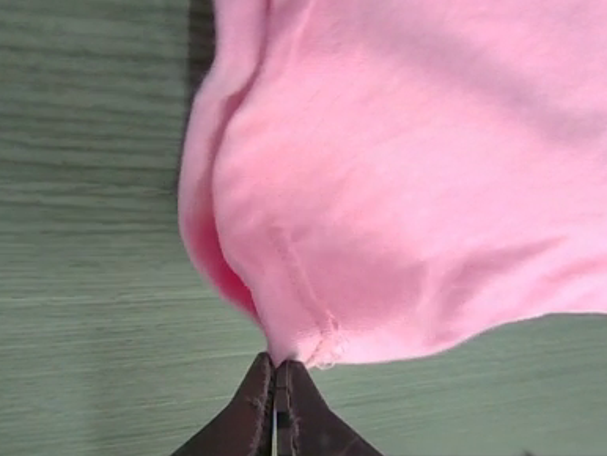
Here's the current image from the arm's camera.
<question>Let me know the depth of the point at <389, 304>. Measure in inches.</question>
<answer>8.0 inches.</answer>
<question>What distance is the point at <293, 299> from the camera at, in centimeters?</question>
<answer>Around 18.6 centimeters.</answer>
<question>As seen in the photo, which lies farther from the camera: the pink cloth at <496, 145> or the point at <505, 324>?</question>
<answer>My answer is the point at <505, 324>.</answer>
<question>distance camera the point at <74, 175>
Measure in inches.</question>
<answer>I'd say 5.7 inches.</answer>
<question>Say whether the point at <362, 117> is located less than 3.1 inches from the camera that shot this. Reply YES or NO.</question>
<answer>NO</answer>
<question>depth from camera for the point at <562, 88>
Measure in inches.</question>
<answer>Estimated at 6.7 inches.</answer>
